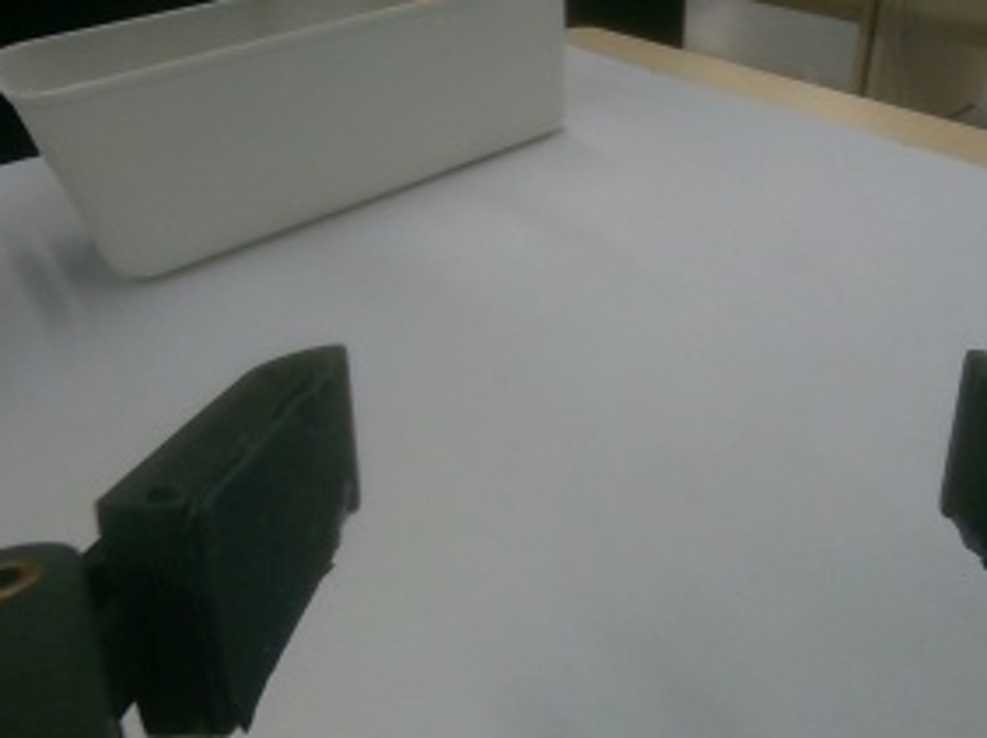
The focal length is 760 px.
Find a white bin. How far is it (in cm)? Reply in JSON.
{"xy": [232, 117], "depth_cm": 34.3}
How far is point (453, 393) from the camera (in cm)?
28.5
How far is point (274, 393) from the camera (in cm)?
8.2
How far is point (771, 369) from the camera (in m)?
0.285
